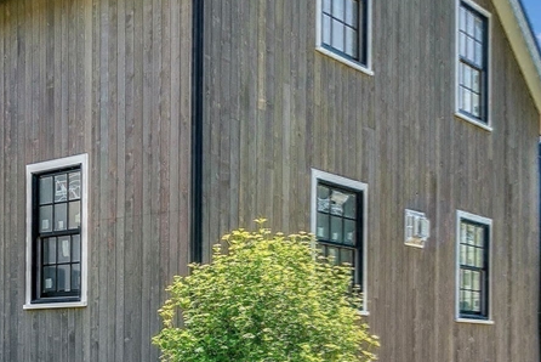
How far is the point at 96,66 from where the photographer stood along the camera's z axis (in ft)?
34.1

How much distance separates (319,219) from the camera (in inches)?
439

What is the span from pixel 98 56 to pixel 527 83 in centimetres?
869

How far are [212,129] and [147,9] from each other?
1400 mm

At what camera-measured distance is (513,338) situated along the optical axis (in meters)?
15.8

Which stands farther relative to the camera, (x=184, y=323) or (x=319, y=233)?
(x=319, y=233)

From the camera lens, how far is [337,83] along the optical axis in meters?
11.6

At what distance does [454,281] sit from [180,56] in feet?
19.7

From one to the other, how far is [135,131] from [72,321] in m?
2.06

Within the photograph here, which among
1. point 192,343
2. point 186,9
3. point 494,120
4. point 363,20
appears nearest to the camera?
point 192,343

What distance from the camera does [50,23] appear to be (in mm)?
10895

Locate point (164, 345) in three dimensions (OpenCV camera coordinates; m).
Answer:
(-0.88, 1.35, 8.52)

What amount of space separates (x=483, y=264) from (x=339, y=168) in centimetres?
449

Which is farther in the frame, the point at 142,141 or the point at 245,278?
the point at 142,141

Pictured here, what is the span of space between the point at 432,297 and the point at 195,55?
5.36 metres

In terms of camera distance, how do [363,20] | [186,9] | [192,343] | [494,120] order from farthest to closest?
1. [494,120]
2. [363,20]
3. [186,9]
4. [192,343]

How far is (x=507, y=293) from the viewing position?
1570 cm

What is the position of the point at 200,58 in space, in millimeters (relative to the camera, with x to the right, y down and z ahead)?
(-656, -1146, 9544)

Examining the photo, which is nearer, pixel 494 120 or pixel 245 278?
pixel 245 278

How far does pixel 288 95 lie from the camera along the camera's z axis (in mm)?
10719

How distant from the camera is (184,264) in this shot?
9441mm

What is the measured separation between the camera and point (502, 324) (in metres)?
15.5

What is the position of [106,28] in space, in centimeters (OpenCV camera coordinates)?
(-168, -155, 1033)
